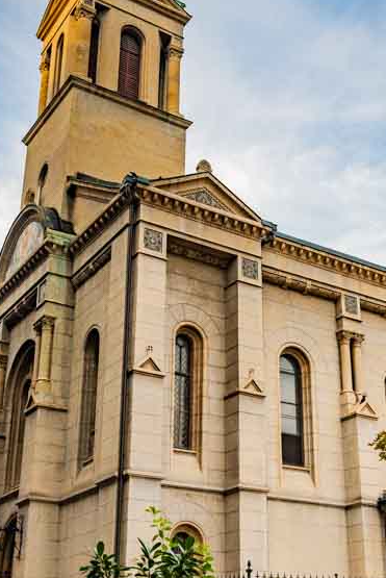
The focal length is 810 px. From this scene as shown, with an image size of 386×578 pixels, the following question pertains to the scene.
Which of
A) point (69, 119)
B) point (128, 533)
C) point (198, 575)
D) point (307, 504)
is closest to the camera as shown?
point (198, 575)

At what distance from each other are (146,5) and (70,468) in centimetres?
1824

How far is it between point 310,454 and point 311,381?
7.29 feet

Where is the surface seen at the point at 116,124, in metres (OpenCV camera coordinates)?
(-2.68, -5.74, 29.03)

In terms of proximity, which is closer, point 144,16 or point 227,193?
point 227,193

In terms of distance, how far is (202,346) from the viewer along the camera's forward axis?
22.4 m

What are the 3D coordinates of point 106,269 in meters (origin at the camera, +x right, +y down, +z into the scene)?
(-2.44, -0.55, 23.27)

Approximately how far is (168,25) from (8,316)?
12962 mm

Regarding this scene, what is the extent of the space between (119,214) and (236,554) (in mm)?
9684

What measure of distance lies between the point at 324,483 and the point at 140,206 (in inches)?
375

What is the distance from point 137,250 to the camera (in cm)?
2143

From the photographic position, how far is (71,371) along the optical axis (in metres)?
24.1

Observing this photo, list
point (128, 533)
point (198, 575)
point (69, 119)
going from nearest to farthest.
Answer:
point (198, 575), point (128, 533), point (69, 119)

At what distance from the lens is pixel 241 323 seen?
73.9 ft

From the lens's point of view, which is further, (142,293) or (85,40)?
(85,40)

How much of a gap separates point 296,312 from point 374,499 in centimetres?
609

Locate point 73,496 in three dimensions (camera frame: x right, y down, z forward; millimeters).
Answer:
(-3215, 5565, 21654)

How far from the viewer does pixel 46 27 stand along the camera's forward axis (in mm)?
33875

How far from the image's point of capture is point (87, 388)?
2334 cm

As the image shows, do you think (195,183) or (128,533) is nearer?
(128,533)

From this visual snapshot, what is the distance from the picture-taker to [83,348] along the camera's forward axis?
77.4 feet

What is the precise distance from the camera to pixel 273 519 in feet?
71.5

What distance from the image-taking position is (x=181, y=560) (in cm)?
642
